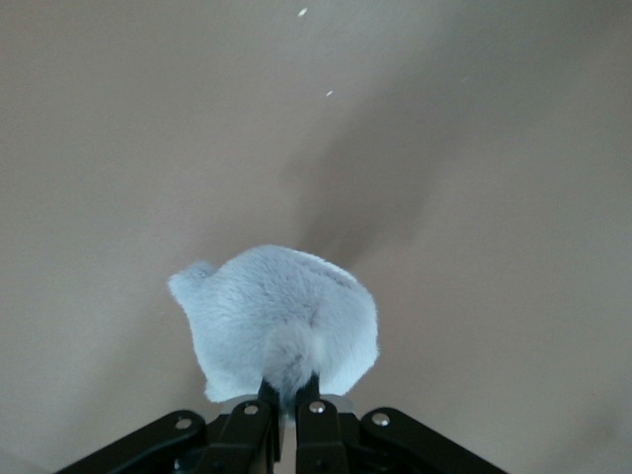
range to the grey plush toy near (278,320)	6.6 in
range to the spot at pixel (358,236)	12.6 in
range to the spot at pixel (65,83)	11.0 in
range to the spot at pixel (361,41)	10.9 in
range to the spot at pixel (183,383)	13.9 in
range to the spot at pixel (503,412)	14.7 in
